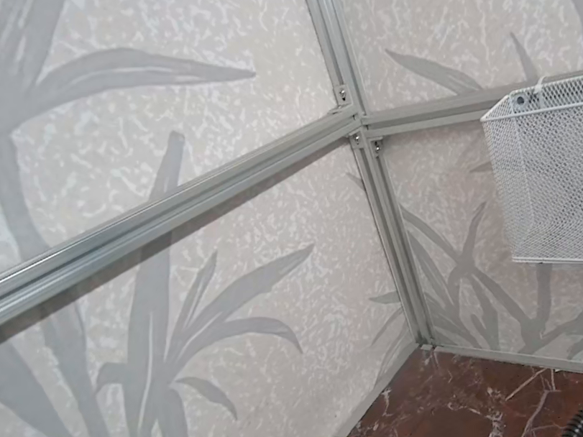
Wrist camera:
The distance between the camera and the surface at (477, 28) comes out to 60.9 cm.
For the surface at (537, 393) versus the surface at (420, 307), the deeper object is the surface at (420, 307).
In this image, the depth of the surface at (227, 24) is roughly 66.7 cm.
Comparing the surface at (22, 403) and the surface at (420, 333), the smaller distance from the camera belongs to the surface at (22, 403).
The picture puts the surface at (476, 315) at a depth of 79.0 cm.
